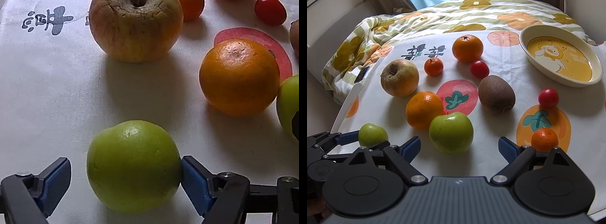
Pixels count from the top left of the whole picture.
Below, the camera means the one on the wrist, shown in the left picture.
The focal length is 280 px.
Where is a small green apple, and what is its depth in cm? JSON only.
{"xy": [133, 166], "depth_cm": 12.6}
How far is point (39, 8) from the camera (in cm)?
28.9
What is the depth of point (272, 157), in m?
0.176
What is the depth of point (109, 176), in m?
0.128
